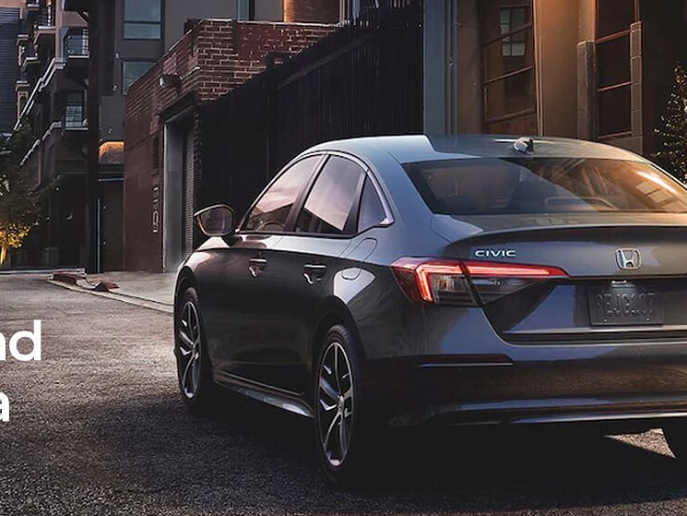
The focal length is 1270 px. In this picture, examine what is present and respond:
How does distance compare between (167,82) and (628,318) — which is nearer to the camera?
(628,318)

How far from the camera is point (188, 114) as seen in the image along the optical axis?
28.1 m

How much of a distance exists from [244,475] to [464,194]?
1390mm

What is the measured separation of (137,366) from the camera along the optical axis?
29.9 feet

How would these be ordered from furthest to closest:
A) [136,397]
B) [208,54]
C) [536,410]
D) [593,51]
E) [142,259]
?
[142,259], [208,54], [593,51], [136,397], [536,410]

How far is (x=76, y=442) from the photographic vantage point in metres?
5.82

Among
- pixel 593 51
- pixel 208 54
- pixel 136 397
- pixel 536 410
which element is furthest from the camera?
pixel 208 54

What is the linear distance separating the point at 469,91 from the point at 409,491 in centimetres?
1276

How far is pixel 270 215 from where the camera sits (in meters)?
6.05

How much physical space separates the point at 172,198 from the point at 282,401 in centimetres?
2564

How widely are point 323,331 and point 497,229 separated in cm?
87

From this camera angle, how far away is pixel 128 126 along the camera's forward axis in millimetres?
36975

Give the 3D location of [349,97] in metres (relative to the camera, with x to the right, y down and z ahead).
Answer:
(0.10, -2.30, 18.18)

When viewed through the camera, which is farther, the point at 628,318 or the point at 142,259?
the point at 142,259

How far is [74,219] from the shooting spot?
65439 millimetres

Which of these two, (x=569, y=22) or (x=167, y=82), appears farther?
(x=167, y=82)

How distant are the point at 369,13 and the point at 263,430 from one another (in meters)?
12.3

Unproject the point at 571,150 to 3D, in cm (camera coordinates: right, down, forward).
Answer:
(93, -44, 513)

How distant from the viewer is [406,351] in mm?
4147

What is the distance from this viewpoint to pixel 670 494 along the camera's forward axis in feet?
14.7

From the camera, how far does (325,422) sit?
4.76 metres

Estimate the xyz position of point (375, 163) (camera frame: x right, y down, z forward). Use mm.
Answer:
(129, -371, 5000)

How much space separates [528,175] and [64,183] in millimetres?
60258
